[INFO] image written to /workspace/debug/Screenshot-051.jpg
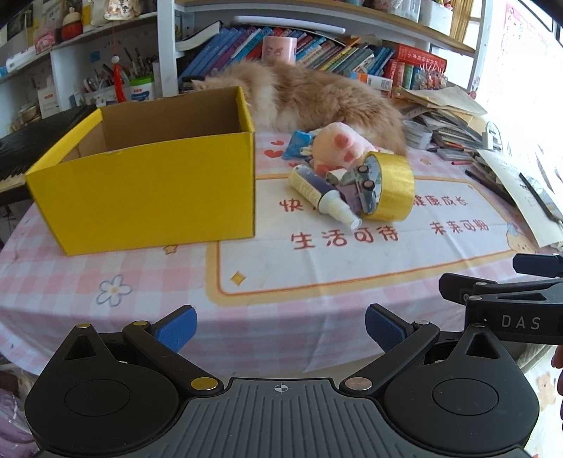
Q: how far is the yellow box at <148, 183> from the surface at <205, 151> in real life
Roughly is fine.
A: Around 6 cm.
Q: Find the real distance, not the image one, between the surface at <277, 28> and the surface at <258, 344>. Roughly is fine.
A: Around 76 cm.
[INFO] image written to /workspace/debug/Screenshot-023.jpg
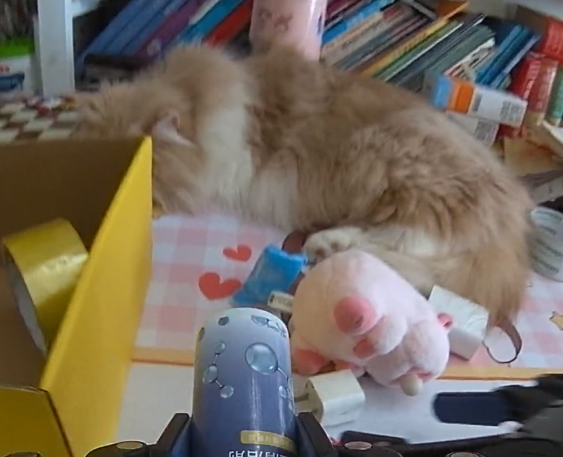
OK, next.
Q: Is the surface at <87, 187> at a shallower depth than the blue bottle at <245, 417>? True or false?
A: False.
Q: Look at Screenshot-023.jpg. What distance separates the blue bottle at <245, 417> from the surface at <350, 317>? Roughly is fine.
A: Around 16 cm.
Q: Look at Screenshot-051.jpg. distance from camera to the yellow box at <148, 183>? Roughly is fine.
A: Around 21 cm.
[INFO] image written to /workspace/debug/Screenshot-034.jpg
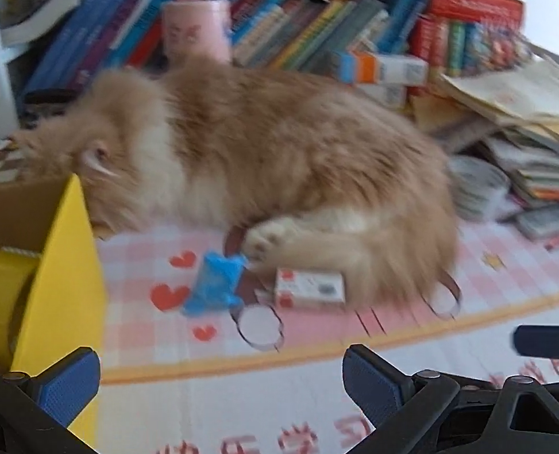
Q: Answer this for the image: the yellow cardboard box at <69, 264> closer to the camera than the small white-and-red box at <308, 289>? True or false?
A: True.
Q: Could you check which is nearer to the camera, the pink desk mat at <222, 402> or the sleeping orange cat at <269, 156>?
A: The pink desk mat.
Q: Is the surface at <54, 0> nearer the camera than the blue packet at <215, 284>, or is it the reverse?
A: The blue packet at <215, 284>.
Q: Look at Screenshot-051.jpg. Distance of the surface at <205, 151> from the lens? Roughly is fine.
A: Around 20 cm.
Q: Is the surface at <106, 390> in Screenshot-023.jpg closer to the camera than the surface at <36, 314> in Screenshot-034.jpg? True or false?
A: False.
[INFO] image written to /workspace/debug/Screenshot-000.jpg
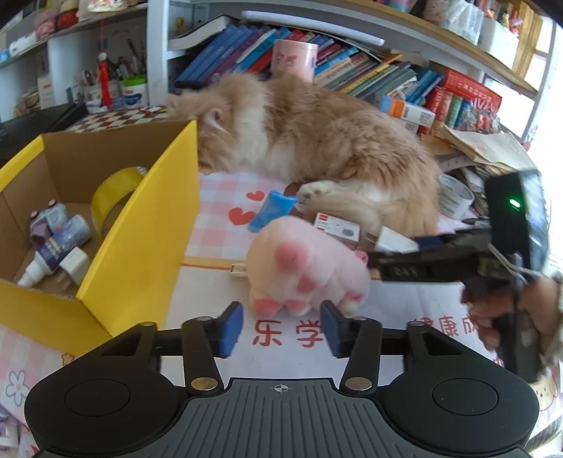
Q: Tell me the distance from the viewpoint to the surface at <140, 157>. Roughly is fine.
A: Around 25 cm.
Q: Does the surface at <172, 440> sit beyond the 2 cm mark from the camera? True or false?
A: True.
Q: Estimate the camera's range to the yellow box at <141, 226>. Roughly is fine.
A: Around 15 cm.
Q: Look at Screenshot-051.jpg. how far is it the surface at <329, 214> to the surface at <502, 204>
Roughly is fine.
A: Around 41 cm.
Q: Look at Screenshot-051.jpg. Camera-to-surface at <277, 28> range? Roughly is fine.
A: Around 55 cm.
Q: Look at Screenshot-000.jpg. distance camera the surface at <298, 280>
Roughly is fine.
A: Around 18 cm.
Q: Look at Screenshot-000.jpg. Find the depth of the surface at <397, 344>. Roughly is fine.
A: Around 9 cm.
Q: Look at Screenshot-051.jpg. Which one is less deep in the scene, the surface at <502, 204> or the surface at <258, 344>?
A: The surface at <258, 344>.
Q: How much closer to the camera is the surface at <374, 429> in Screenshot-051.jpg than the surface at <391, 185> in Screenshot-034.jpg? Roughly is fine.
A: 35 cm.
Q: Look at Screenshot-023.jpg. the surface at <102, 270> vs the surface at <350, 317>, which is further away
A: The surface at <350, 317>.
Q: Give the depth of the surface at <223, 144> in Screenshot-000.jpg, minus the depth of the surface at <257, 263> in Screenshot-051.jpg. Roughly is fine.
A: 11 cm.
